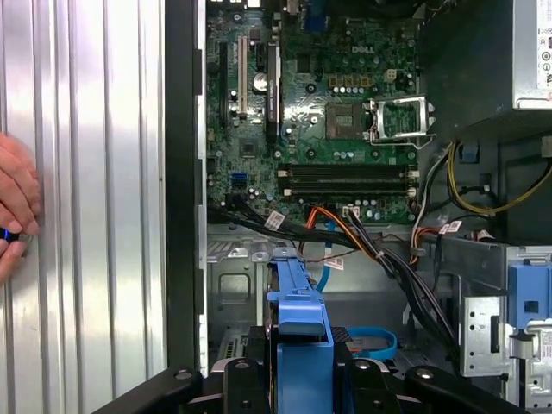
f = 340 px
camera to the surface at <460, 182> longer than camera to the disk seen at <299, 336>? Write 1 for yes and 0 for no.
1
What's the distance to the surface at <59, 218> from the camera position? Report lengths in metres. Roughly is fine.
0.40
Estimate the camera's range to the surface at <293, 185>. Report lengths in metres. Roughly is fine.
0.38
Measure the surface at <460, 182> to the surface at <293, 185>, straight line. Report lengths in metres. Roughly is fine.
0.21
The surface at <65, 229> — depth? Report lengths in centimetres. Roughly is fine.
40
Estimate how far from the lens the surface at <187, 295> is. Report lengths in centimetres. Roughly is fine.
23
